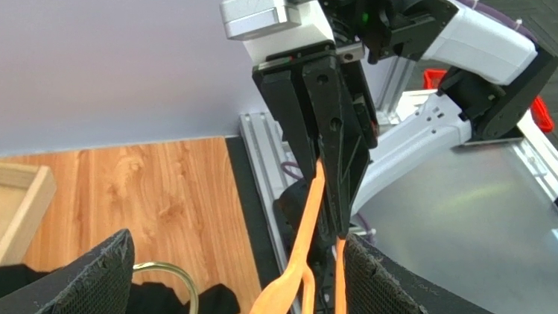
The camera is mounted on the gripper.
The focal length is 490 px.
> what is distance of the point at (183, 60) to the camera
Answer in cm. A rough figure will do. Digits only.
81
> How far does the camera sit from the point at (530, 254) (cm)? A rough figure will do. Digits only.
80
> Does the point at (178, 112) lie farther from the camera than the point at (307, 84)? Write 1 for yes and 0 for no.
1
